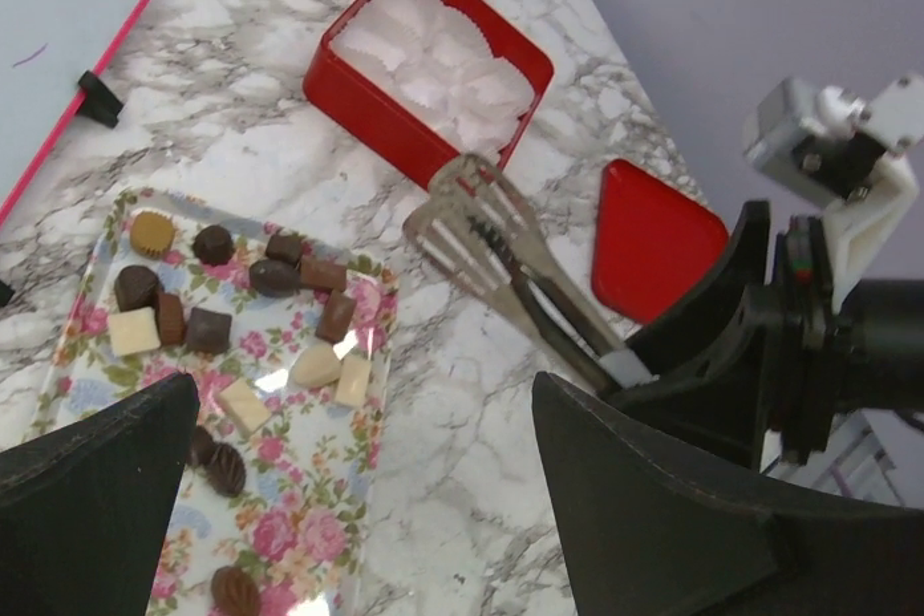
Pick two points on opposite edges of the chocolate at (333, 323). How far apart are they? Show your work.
Real span ≈ 3.4 cm
Opposite edges: (328, 340), (344, 296)
Apparent span = √((344 - 328)² + (340 - 296)²) = 47 px
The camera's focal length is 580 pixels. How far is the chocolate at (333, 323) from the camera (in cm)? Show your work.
Distance from the camera = focal length · real span / apparent span = 580 · 3.4 / 47 = 42.0 cm
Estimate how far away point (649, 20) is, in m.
0.718
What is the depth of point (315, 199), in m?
0.468
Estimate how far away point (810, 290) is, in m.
0.221
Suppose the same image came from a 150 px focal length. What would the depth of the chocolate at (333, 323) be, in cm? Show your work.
Distance from the camera = focal length · real span / apparent span = 150 · 3.4 / 47 = 10.9 cm
